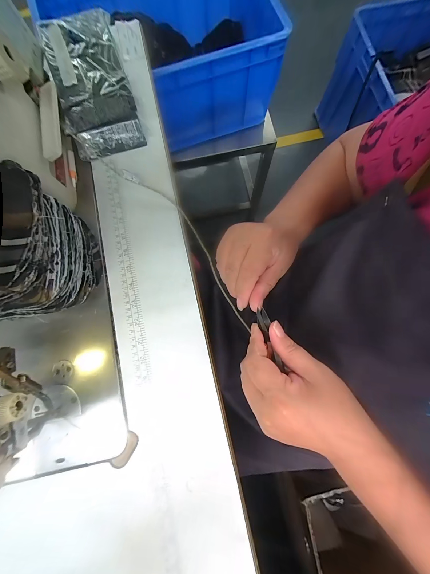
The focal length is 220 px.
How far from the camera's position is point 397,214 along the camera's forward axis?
0.643 feet

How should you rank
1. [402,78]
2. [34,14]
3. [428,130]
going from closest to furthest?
[428,130] → [34,14] → [402,78]

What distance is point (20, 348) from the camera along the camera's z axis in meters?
0.293

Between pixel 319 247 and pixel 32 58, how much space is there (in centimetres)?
44.6

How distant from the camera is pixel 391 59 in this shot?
0.943 metres

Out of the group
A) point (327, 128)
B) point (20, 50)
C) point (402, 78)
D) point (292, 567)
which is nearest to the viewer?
point (20, 50)

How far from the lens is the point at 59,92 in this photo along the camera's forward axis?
0.929 feet

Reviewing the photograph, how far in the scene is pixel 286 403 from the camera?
0.559 ft

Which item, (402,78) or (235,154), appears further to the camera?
(402,78)

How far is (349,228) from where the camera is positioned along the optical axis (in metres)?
0.245

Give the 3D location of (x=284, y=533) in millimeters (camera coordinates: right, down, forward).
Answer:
(236, 831, 735)

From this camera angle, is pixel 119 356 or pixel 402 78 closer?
pixel 119 356

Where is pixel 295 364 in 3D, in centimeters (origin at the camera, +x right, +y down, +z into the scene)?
(7.2, 6.9, 19.6)

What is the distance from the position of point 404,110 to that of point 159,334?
0.373 metres

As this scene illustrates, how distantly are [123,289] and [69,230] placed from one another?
9.6 cm

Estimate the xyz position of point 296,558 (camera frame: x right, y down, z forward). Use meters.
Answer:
(0.255, 0.849, 0.680)

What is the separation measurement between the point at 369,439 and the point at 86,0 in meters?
0.988

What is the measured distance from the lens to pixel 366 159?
266 millimetres

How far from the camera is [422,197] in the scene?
193 mm

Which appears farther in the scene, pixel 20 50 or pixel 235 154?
pixel 235 154

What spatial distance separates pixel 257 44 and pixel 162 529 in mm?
805

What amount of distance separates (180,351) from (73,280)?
0.158 meters

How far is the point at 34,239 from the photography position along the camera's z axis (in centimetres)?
20.0
